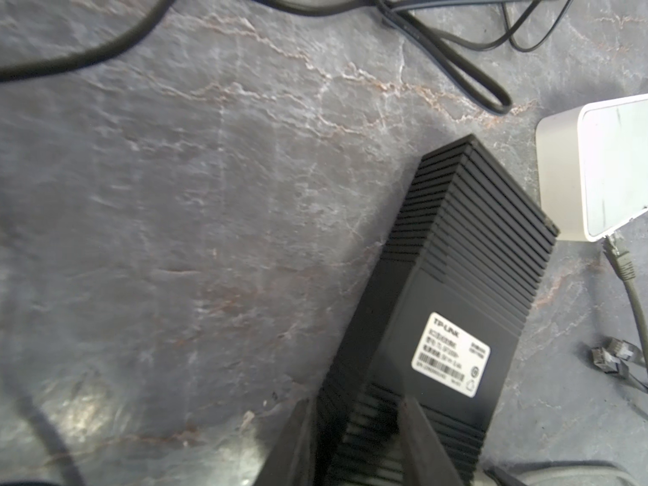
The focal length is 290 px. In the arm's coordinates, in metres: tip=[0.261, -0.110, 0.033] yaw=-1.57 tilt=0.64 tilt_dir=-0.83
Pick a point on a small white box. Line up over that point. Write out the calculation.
Small white box: pixel (597, 143)
Where the gripper would land: (348, 419)
Gap right in the image ≈ 0.152 m
Gap up in the image ≈ 0.103 m
Image right, in the arm's axes = (cos(yaw), sin(yaw)) = (cos(-1.57), sin(-1.57)) = (0.001, -1.000)
Image up, in the arm's axes = (-sin(yaw), cos(yaw)) = (1.000, 0.001)
Move = gap right × image right + gap up × image up = 0.152 × (0.001, -1.000) + 0.103 × (1.000, 0.001) = (0.103, -0.152) m
Goal = tip + move = (0.261, -0.110) + (0.103, -0.152) = (0.364, -0.262) m
Distance to move = √(0.103² + (-0.152)²) = 0.184 m
Lined up before the move (within 0.02 m)? 0.184 ≥ 0.02, so no
